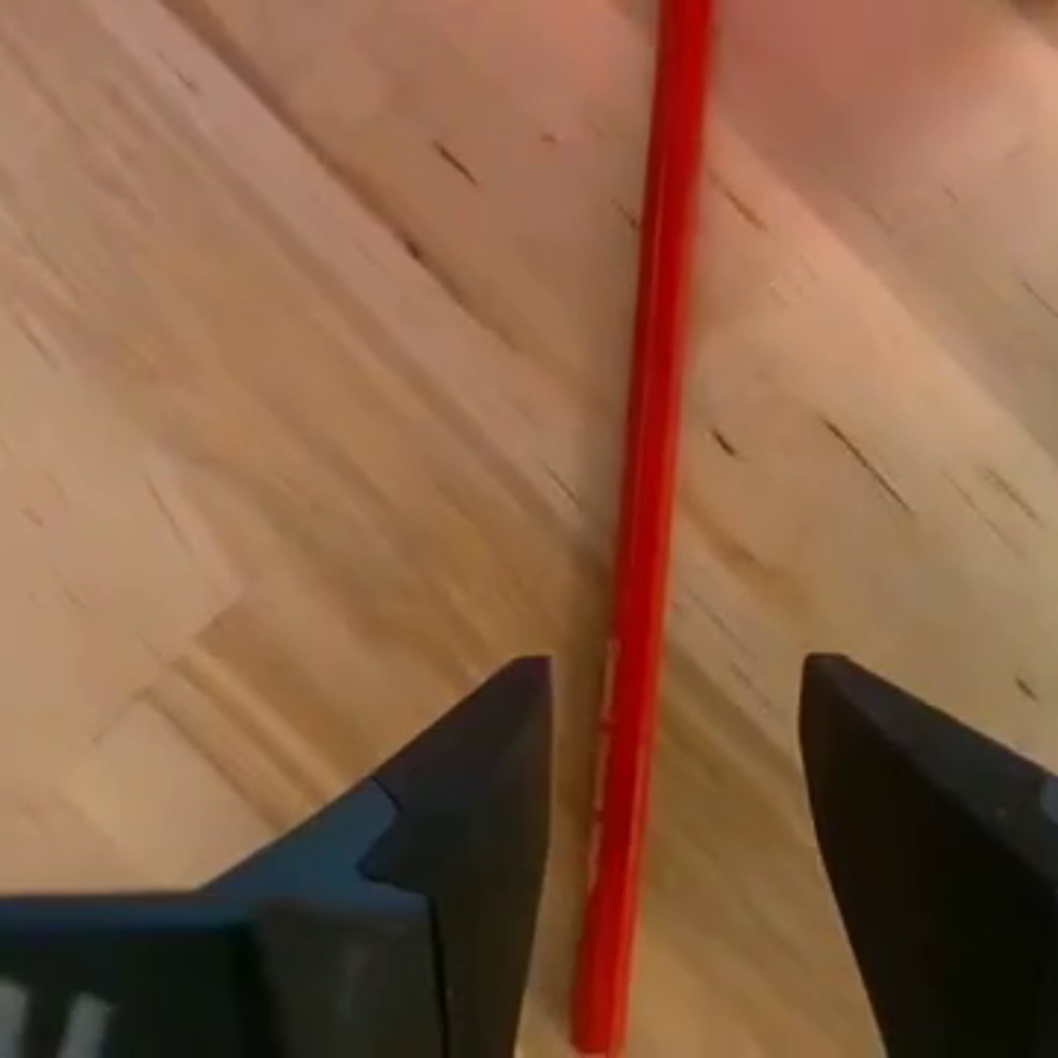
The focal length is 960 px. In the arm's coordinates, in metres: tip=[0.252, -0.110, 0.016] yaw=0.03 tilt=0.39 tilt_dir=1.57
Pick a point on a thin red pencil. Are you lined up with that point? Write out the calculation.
Thin red pencil: at (642, 559)
Spot straight below the gripper: (671, 664)
Error right in the picture ≈ -0.005 m
Error up in the picture ≈ 0.015 m
Picture right, in the arm's axes = (cos(yaw), sin(yaw)) = (cos(0.03), sin(0.03)) = (1.000, 0.030)
Picture up, in the arm's axes = (-sin(yaw), cos(yaw)) = (-0.030, 1.000)
Move = error right * picture right + error up * picture up = -0.005 * (1.000, 0.030) + 0.015 * (-0.030, 1.000) = (-0.005, 0.015) m
Target = tip + move = (0.252, -0.110) + (-0.005, 0.015) = (0.247, -0.095) m
Distance to move = sqrt((-0.005)^2 + 0.015^2) = 0.016 m
Lined up (within 0.02 m)? 0.016 < 0.02, so yes
